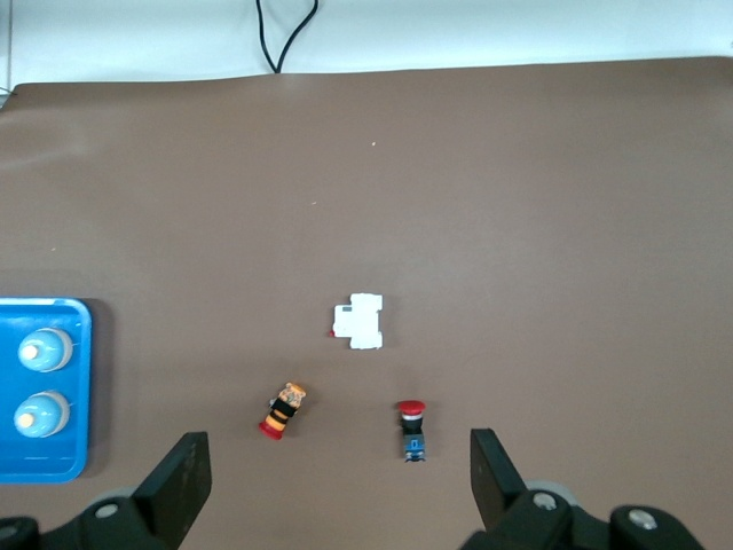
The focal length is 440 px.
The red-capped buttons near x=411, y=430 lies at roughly 62cm from the camera.
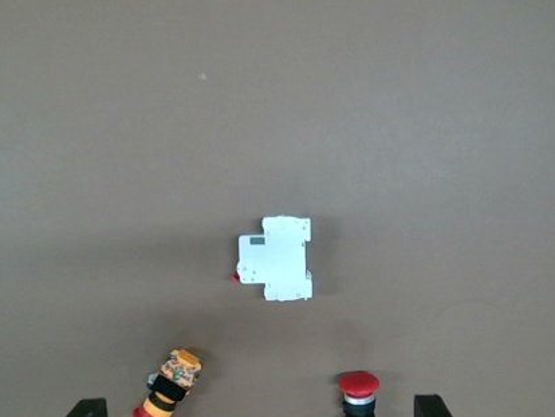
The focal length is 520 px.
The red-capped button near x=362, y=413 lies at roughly 48cm from the camera.
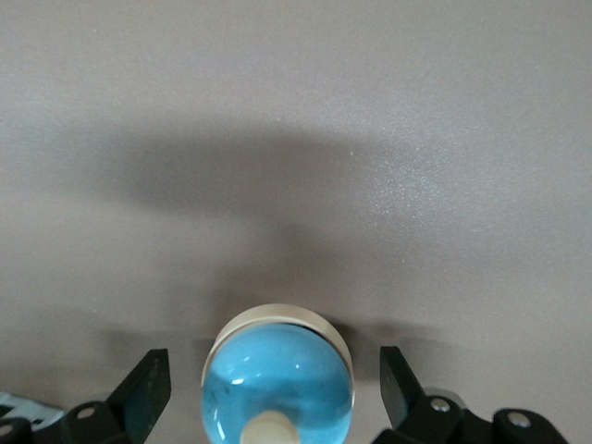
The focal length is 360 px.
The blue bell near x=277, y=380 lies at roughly 13cm from the camera.
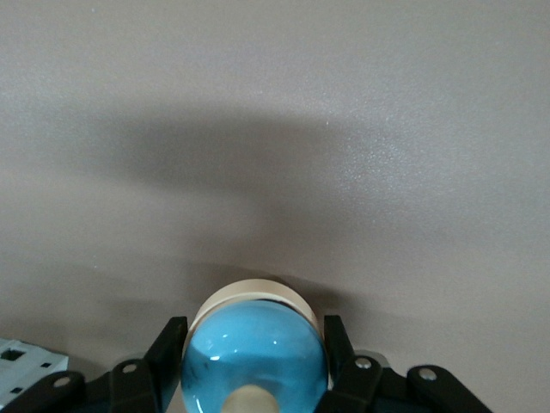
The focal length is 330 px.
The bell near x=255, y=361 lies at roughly 12cm from the camera.
